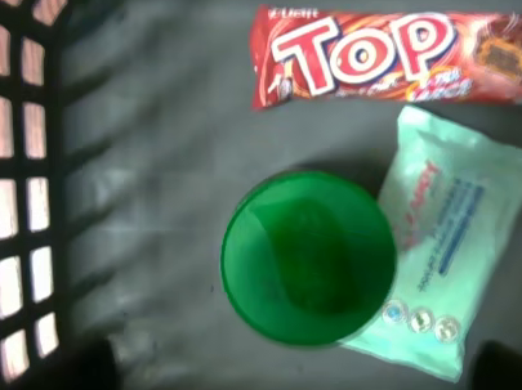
Which side of the red pack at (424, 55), left or right in the camera view, faces away from the green cap at (307, 255)?
=> right
Listing the red pack and the green cap at (307, 255) by position from left to right, someone accidentally reversed the order. Which ended up last, the green cap at (307, 255) or the red pack?
=> the green cap
